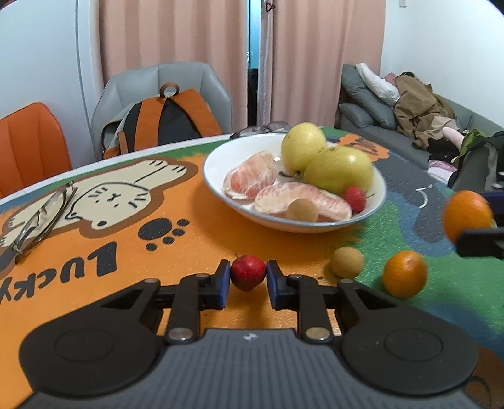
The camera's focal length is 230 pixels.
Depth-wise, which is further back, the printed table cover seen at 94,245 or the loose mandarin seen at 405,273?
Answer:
Looks like the printed table cover.
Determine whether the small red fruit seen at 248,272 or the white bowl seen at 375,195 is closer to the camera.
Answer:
The small red fruit is closer to the camera.
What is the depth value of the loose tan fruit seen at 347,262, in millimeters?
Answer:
That's 165 mm.
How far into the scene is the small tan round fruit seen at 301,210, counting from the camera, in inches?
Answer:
Looks like 7.5 in.
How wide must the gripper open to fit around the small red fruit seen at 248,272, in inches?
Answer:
Somewhere near 0.9 in.
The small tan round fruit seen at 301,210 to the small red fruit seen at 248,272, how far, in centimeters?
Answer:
7.7 cm or so.
